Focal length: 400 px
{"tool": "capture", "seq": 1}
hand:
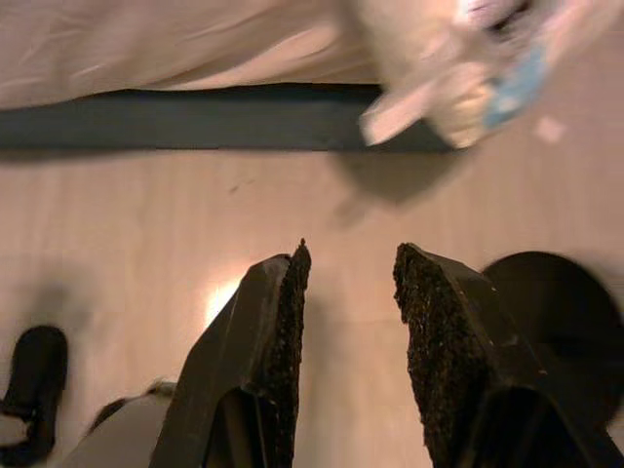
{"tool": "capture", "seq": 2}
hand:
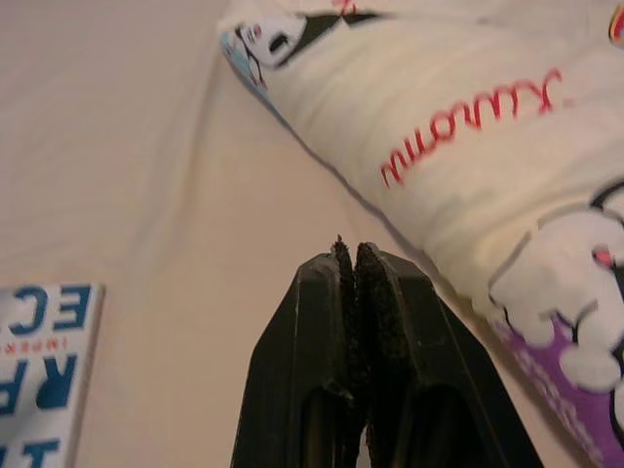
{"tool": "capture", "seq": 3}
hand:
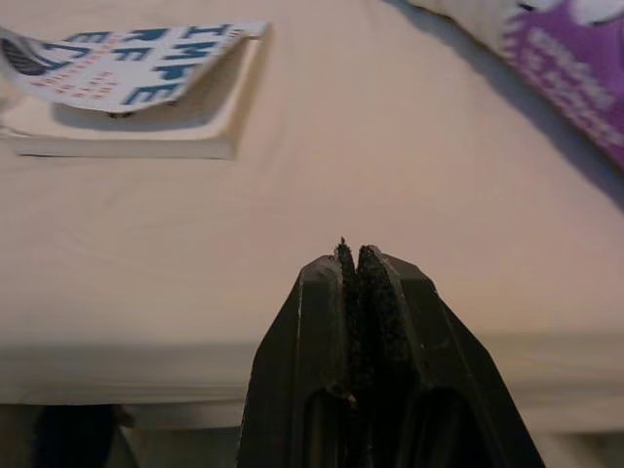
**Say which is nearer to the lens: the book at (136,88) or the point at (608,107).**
That would be the point at (608,107).

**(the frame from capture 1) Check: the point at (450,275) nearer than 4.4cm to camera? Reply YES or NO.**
NO

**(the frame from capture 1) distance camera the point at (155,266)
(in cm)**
Its depth is about 62.3cm.

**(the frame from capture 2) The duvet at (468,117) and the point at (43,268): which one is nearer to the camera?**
That would be the duvet at (468,117).

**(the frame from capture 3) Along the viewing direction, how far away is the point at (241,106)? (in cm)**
The camera is 31.2cm from the point at (241,106).

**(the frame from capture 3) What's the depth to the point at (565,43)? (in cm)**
Its depth is about 21.1cm.

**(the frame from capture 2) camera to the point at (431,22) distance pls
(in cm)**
Depth: 32.2cm.

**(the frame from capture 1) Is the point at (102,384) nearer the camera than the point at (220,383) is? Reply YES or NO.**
NO

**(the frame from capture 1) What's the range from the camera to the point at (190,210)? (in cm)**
About 63.7cm from the camera.

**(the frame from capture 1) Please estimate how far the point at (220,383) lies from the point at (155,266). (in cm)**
Straight line: 60.8cm.

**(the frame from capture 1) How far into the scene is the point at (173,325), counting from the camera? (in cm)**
Roughly 60.9cm from the viewpoint.

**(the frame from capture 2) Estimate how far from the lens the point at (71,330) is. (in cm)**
About 33.1cm.

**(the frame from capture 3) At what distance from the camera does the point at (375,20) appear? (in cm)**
About 35.0cm from the camera.

